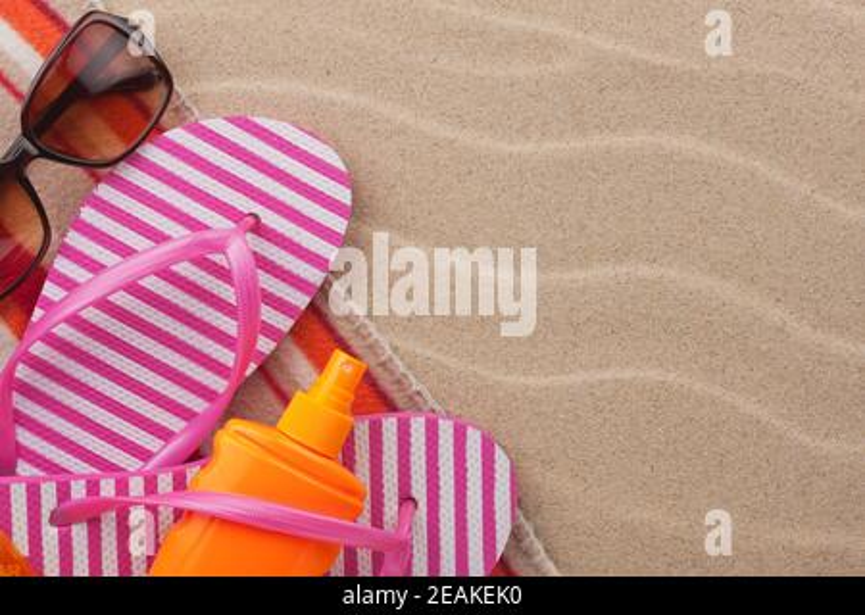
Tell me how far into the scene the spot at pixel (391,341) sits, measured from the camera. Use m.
~0.63 m
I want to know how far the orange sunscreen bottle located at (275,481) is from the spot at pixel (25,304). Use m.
~0.14 m
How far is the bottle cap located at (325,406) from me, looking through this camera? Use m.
~0.57 m
